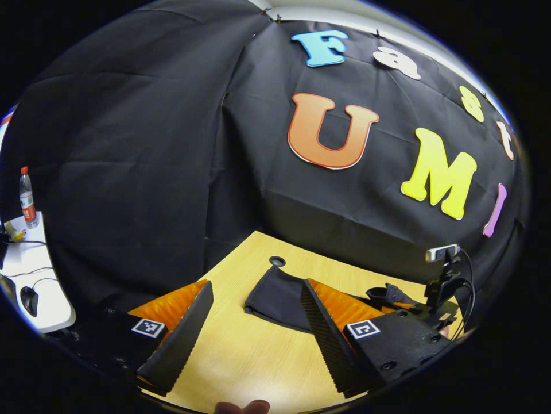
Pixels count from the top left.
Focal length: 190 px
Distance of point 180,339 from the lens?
2.4 in
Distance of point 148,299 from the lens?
25.8 in
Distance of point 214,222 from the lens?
30.6 in
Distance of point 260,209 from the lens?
28.3 in
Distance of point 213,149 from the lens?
25.4 in
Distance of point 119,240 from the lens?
20.1 in
